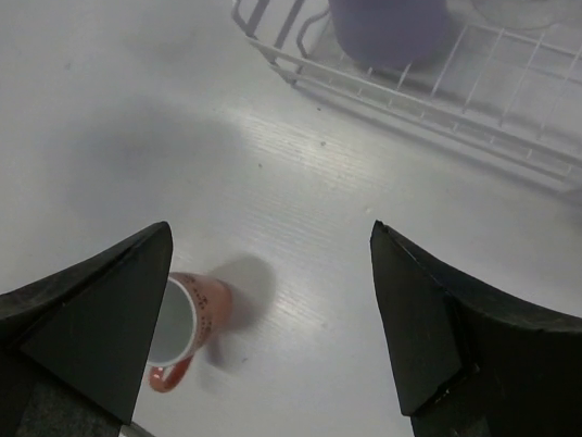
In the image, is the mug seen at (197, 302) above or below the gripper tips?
The mug seen at (197, 302) appears below the gripper tips in the image.
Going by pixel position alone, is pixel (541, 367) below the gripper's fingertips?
Yes.
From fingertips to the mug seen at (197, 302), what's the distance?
19.5 cm, roughly.
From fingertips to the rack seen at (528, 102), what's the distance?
29.1 cm, roughly.
